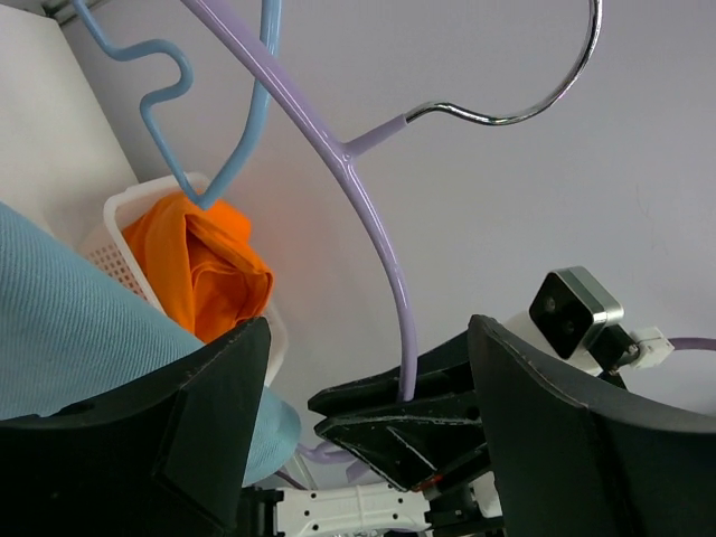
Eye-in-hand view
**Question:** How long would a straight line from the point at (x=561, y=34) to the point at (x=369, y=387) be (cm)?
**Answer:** 58.0 cm

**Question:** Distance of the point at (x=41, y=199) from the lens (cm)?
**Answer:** 54.6 cm

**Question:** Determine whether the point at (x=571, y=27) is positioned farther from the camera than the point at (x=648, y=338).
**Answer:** Yes

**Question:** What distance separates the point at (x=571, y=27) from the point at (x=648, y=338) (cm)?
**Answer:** 50.9 cm

